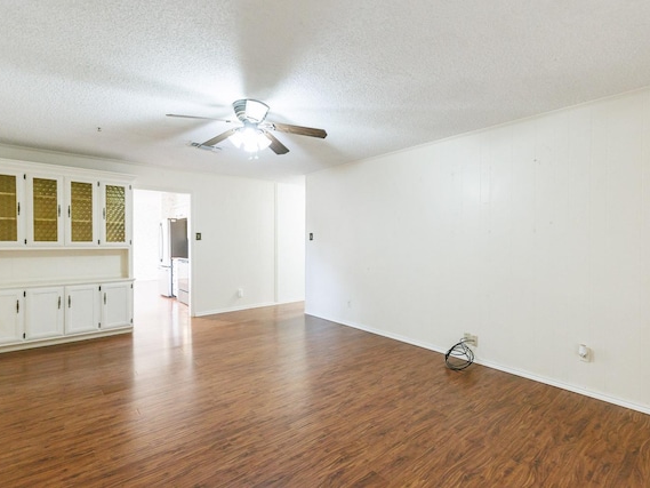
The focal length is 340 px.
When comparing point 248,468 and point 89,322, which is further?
point 89,322

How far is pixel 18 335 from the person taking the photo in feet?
13.2

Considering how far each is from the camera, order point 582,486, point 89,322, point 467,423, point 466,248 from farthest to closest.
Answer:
point 89,322 → point 466,248 → point 467,423 → point 582,486

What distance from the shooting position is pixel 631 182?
267cm

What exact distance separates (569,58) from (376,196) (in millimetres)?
2821

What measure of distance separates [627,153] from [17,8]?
4.09 meters

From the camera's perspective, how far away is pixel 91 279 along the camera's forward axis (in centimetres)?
464

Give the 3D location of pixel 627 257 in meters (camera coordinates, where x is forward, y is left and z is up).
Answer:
(2.69, -2.42, -0.11)

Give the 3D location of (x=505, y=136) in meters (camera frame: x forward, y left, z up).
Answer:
(3.43, -1.83, 1.09)

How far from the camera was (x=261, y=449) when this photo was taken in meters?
2.18

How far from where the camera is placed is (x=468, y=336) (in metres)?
3.75

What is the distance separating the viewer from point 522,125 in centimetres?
329

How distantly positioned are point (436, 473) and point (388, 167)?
3557mm

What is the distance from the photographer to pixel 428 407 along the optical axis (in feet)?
8.86

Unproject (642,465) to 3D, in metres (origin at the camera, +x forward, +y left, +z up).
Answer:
(2.01, -1.90, -1.32)

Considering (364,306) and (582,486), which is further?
(364,306)

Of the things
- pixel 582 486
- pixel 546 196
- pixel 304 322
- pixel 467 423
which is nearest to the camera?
pixel 582 486

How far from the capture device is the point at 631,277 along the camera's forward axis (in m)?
2.68

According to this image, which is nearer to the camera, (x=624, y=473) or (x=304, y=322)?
(x=624, y=473)

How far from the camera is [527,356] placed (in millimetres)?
3288

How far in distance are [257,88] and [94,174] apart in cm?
318

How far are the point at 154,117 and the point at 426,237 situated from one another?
10.5ft

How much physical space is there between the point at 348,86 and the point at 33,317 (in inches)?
176
